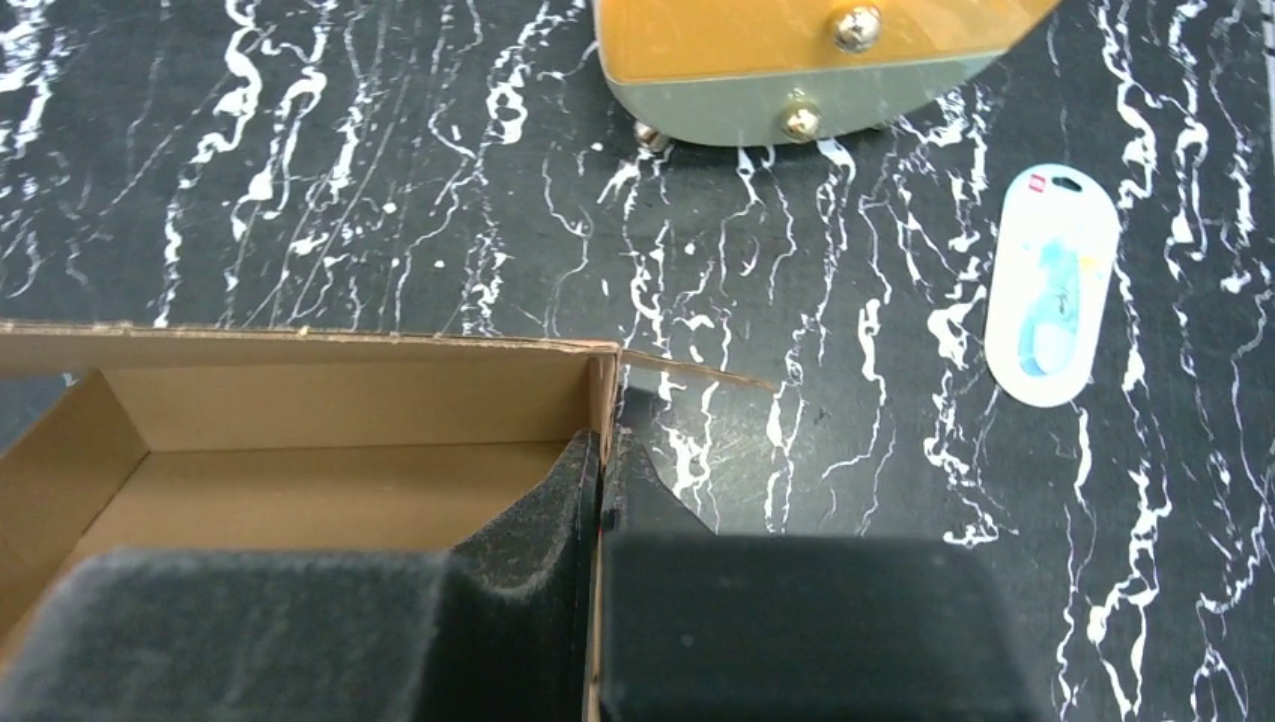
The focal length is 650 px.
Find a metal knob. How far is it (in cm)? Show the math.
Location: (851, 41)
Edges: (833, 28), (881, 28)
Size in the image = 881 - 833 = 48 px
Physical size ≈ 2.1 cm
Depth = focal length * physical size / size in the image = 650 * 2.1 / 48 = 28.4 cm
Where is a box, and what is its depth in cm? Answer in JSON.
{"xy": [232, 439], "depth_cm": 32.0}
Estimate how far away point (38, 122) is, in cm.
39.8
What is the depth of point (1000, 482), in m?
0.398
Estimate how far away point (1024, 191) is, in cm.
43.4
